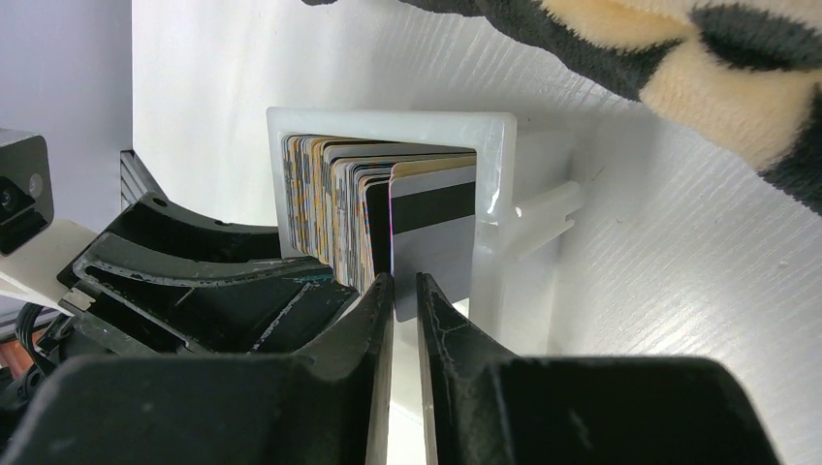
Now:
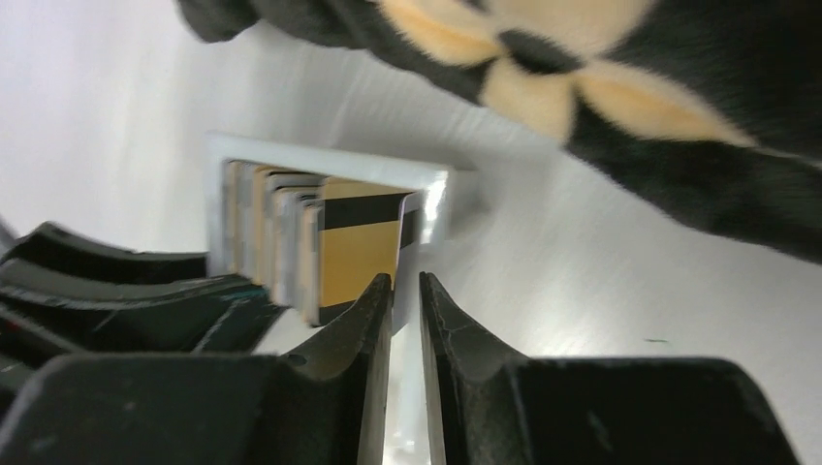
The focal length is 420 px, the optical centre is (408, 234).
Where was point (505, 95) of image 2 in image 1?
[678, 92]
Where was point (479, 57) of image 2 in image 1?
[649, 39]
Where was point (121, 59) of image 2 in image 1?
[233, 19]
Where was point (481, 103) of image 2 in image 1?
[639, 100]
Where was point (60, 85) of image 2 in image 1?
[183, 44]
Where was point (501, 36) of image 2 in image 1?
[700, 12]
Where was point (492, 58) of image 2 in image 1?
[672, 41]
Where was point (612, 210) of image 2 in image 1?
[802, 247]
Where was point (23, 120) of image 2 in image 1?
[155, 77]
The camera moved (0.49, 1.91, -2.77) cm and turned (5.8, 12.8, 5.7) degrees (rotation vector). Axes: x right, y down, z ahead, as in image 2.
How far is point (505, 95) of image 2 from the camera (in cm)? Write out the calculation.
Match in image 1: (678, 92)
Lens distortion: small
With the camera's turn undone = (678, 92) rotated by (-5.8, -12.8, -5.7) degrees = (544, 131)
Disparity in x = 544 − 505 = 39 px
Pixels from centre = 544 − 408 = 136 px
Depth = (focal length × move right − pixels from centre × move ahead) ÷ disparity = (420 × 0.49 − 136 × (-2.77)) ÷ 39 = (205.8 − (-376.72)) ÷ 39 = 582.52 ÷ 39 = 14.9 cm
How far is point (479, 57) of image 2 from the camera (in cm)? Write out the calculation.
Match in image 1: (649, 39)
Lens distortion: small
With the camera's turn undone = (649, 39) rotated by (-5.8, -12.8, -5.7) degrees = (515, 87)
Disparity in x = 515 − 479 = 36 px
Pixels from centre = 515 − 408 = 107 px
Depth = (focal length × move right − pixels from centre × move ahead) ÷ disparity = (420 × 0.49 − 107 × (-2.77)) ÷ 36 = (205.8 − (-296.39)) ÷ 36 = 502.19 ÷ 36 = 13.9 cm
